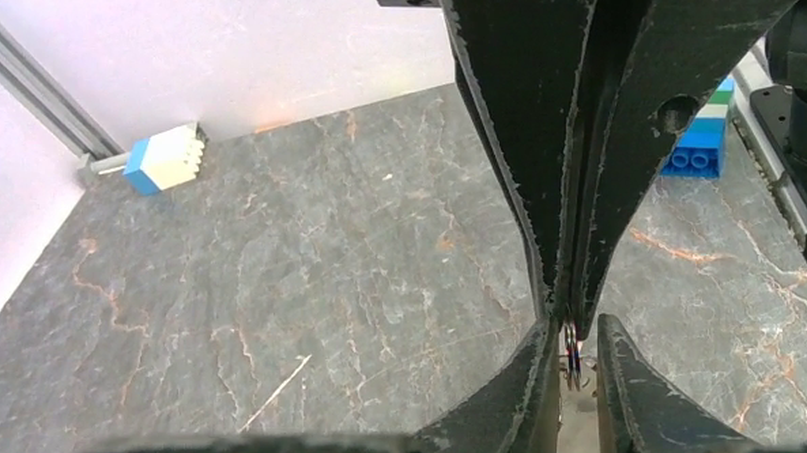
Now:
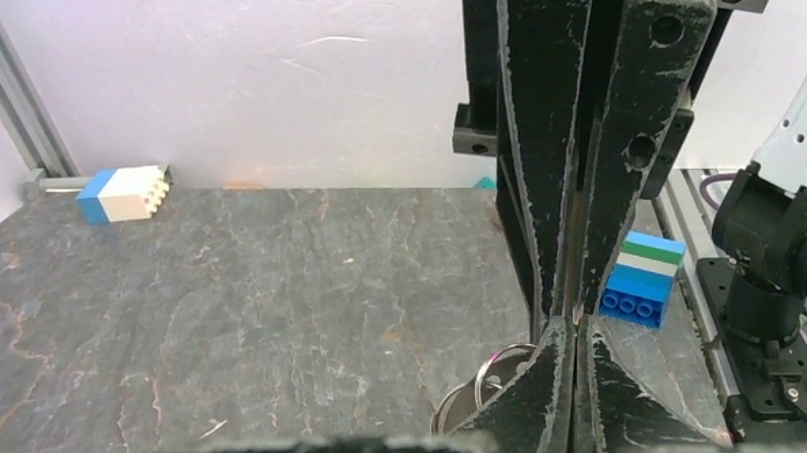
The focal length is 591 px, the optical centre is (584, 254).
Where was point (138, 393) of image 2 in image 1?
[228, 344]
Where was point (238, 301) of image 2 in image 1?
[294, 240]
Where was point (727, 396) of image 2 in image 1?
[804, 234]
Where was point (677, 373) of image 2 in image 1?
[746, 220]
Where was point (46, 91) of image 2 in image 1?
[61, 75]
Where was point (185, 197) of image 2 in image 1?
[221, 150]
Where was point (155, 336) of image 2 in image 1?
[229, 289]
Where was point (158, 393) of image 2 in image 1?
[245, 341]
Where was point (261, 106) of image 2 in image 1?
[261, 38]
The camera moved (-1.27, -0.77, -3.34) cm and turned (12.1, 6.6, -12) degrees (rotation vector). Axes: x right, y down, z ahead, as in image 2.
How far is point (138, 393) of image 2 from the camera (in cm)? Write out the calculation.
Same point in image 1: (228, 344)
Lens distortion: small
With the camera's turn undone = (228, 344) rotated by (-12.1, -6.6, 12) degrees = (82, 395)
Disparity in x = 82 - 138 = -56 px
Pixels from centre = 82 - 584 = -502 px
Depth = (focal length * move right - pixels from centre * move ahead) / disparity = (591 * (-1.27) - (-502) * (-3.34)) / (-56) = (-750.57 - 1676.68) / (-56) = -2427.25 / (-56) = 43.3 cm
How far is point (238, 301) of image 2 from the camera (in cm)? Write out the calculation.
Same point in image 1: (294, 240)
Lens distortion: small
With the camera's turn undone = (294, 240) rotated by (-12.1, -6.6, 12) degrees = (199, 296)
Disparity in x = 199 - 238 = -39 px
Pixels from centre = 199 - 584 = -385 px
Depth = (focal length * move right - pixels from centre * move ahead) / disparity = (591 * (-1.27) - (-385) * (-3.34)) / (-39) = (-750.57 - 1285.9) / (-39) = -2036.47 / (-39) = 52.2 cm
